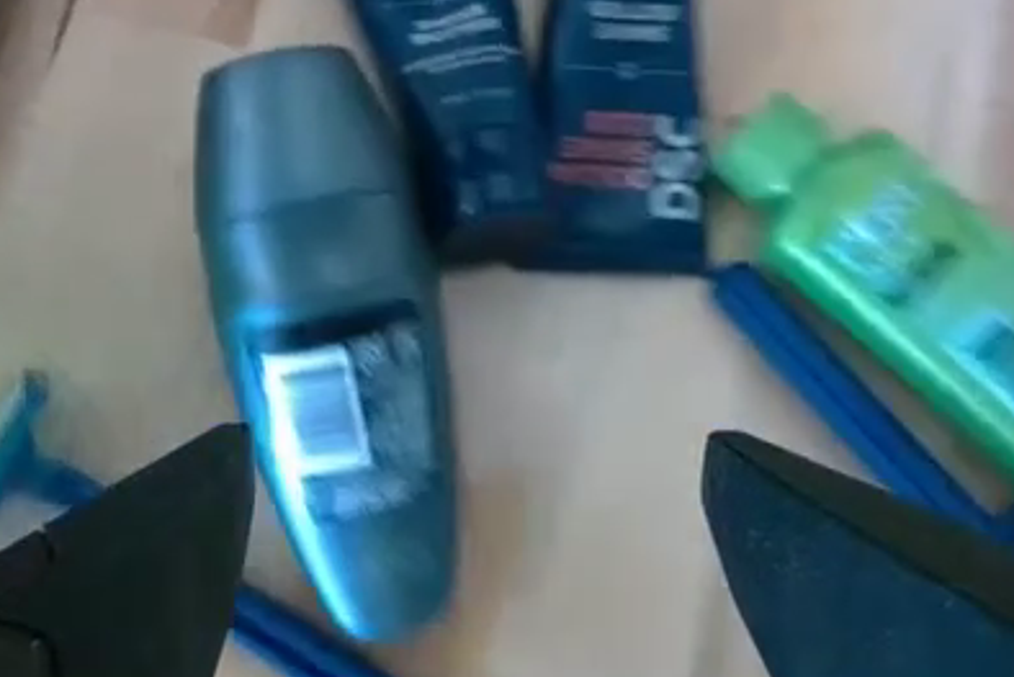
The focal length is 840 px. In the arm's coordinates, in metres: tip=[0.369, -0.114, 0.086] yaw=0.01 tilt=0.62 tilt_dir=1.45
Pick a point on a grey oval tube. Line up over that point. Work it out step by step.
Grey oval tube: at (322, 438)
Going straight down, the gripper lands at: (435, 488)
Gap right in the image ≈ -0.021 m
Gap up in the image ≈ 0.008 m
Image right, in the arm's axes = (cos(yaw), sin(yaw)) = (cos(0.01), sin(0.01)) = (1.000, 0.010)
Image up, in the arm's axes = (-sin(yaw), cos(yaw)) = (-0.010, 1.000)
Move = gap right × image right + gap up × image up = -0.021 × (1.000, 0.010) + 0.008 × (-0.010, 1.000) = (-0.021, 0.008) m
New position = tip + move = (0.369, -0.114) + (-0.021, 0.008) = (0.348, -0.106) m
Distance to move = √((-0.021)² + 0.008²) = 0.022 m
Lined up to begin with (within 0.02 m)? 0.022 ≥ 0.02, so no
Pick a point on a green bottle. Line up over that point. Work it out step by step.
Green bottle: at (938, 323)
Going straight down, the gripper lands at: (435, 488)
Gap right in the image ≈ 0.102 m
Gap up in the image ≈ 0.032 m
Image right, in the arm's axes = (cos(yaw), sin(yaw)) = (cos(0.01), sin(0.01)) = (1.000, 0.010)
Image up, in the arm's axes = (-sin(yaw), cos(yaw)) = (-0.010, 1.000)
Move = gap right × image right + gap up × image up = 0.102 × (1.000, 0.010) + 0.032 × (-0.010, 1.000) = (0.102, 0.033) m
New position = tip + move = (0.369, -0.114) + (0.102, 0.033) = (0.471, -0.081) m
Distance to move = √(0.102² + 0.033²) = 0.107 m
Lined up to begin with (within 0.02 m)? 0.107 ≥ 0.02, so no
